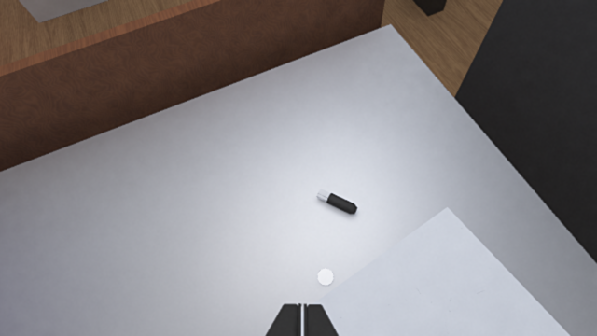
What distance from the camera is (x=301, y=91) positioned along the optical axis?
1.783 ft

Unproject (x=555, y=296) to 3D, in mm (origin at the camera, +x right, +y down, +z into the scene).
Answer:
(287, 143, 378)

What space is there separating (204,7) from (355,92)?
0.26 m

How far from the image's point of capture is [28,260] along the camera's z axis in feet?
1.47

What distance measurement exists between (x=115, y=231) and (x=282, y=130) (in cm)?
27.0

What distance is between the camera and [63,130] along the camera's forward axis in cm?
55.7

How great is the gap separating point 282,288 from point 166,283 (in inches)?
5.69

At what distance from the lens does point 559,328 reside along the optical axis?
0.36m

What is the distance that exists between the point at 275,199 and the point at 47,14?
237.1 cm

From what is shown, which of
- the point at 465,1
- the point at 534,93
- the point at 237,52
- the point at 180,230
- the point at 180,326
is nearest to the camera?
the point at 180,326

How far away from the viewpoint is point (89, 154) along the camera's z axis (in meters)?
0.52

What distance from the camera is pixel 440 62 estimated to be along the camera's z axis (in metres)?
1.67

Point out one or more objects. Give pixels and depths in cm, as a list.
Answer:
- coin (325, 276): 40.6 cm
- plug (337, 202): 43.7 cm

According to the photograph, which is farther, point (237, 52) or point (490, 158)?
point (237, 52)

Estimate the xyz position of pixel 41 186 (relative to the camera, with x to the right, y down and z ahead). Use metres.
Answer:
(-0.379, 0.027, 0.500)

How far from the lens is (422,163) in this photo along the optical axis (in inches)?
18.39

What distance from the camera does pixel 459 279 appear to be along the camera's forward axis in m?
0.39

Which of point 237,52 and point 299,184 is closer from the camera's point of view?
point 299,184
